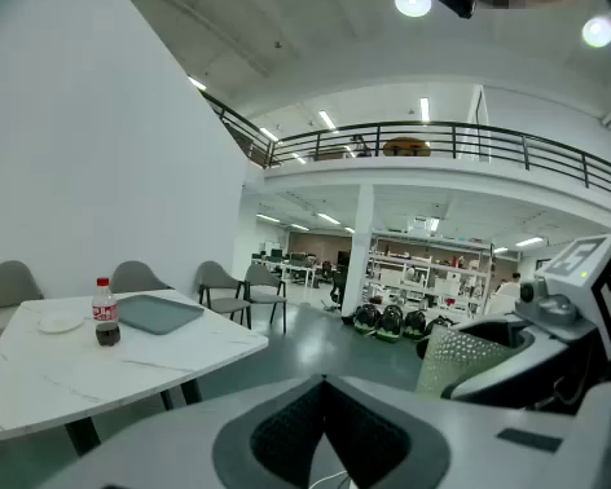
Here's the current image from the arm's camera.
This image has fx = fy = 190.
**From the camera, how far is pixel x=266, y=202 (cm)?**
Approx. 573.1 cm.

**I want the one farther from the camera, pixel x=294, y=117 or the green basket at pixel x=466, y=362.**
Pixel x=294, y=117.

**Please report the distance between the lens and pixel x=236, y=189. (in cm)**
Approx. 215.6 cm.

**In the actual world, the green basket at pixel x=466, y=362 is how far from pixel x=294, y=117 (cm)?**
Approx. 791.0 cm.

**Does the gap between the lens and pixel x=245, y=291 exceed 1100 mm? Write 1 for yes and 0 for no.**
1

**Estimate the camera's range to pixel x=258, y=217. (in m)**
Approx. 5.912 m.

